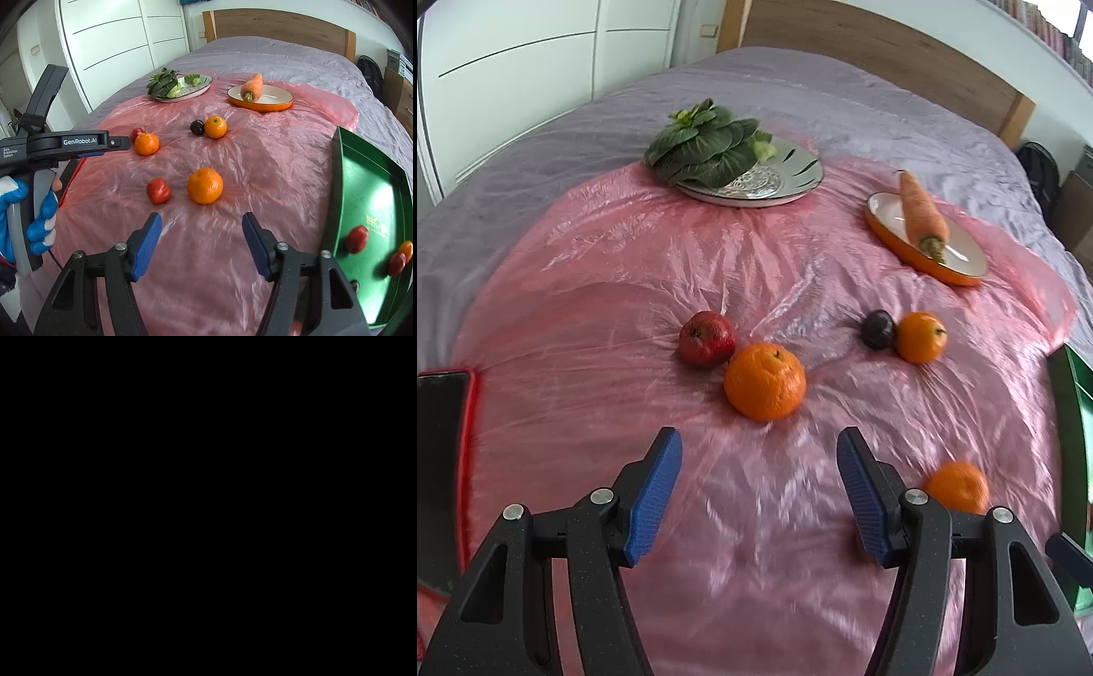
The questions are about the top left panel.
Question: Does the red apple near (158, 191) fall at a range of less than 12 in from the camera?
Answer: Yes.

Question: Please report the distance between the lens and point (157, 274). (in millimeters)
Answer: 135 mm.

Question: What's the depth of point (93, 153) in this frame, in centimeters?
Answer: 13.2 cm.

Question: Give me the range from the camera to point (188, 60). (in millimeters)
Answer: 781 mm.

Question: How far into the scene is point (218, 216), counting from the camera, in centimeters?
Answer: 17.1 cm.

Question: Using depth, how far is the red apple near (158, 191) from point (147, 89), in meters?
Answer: 0.480 m.

